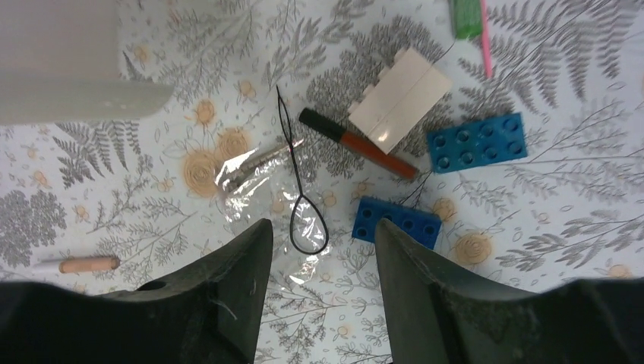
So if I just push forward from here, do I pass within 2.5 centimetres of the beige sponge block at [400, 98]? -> no
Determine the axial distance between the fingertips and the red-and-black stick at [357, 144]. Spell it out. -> eleven centimetres
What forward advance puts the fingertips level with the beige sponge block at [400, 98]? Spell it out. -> eleven centimetres
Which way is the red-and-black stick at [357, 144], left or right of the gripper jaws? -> right
